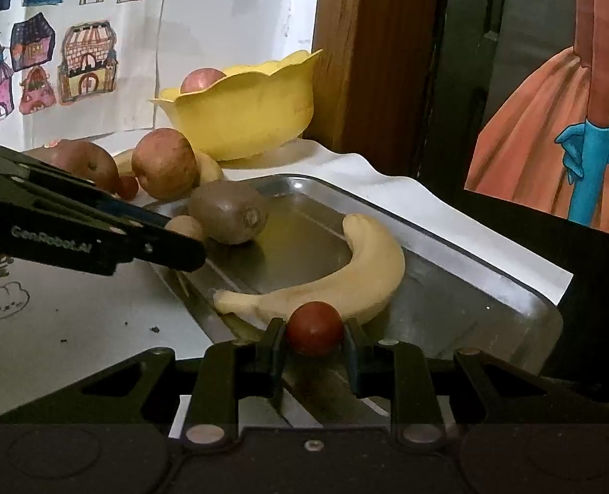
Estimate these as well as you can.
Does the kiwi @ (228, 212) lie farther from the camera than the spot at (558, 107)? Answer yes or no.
no
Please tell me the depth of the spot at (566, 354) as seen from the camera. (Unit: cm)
79.1 cm
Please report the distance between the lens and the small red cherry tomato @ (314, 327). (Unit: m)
0.131 m
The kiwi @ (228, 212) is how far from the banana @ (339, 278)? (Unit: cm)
10.2 cm
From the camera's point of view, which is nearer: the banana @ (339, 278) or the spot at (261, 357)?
the spot at (261, 357)
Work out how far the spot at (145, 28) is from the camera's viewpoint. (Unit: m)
0.391 m
